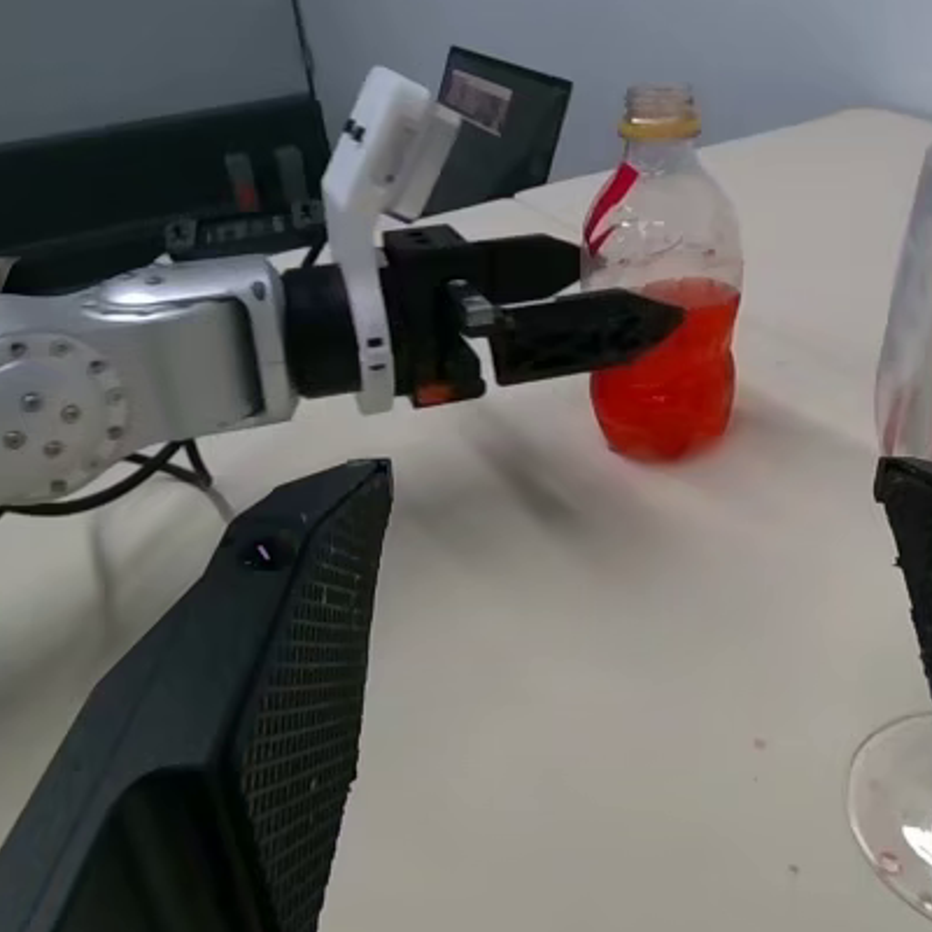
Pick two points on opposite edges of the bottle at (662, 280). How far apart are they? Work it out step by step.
Physical size ≈ 15.0 cm
Edges: (662, 87), (662, 460)
Size in the image = 460 - 87 = 373 px
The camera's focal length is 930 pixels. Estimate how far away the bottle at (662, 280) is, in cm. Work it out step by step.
Depth = focal length * physical size / size in the image = 930 * 15.0 / 373 = 37.4 cm
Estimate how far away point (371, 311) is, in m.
0.32
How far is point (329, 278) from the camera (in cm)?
32.8
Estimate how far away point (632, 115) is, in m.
0.35
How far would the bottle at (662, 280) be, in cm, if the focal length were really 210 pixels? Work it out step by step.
Depth = focal length * physical size / size in the image = 210 * 15.0 / 373 = 8.4 cm
